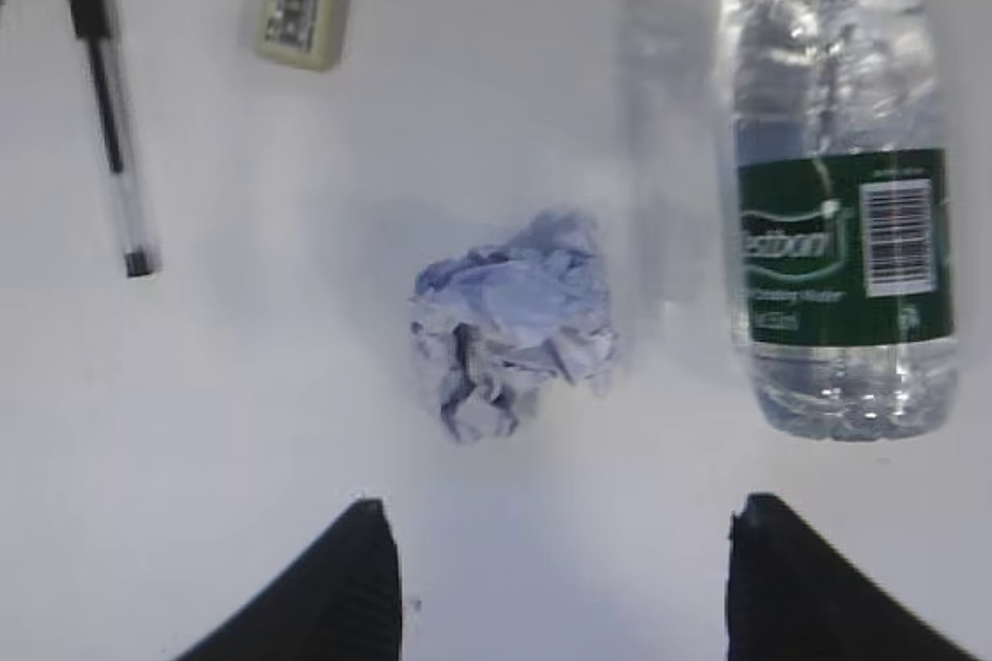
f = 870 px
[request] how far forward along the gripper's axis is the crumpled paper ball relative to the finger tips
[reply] 11.9 cm
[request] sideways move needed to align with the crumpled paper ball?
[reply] 1.0 cm to the left
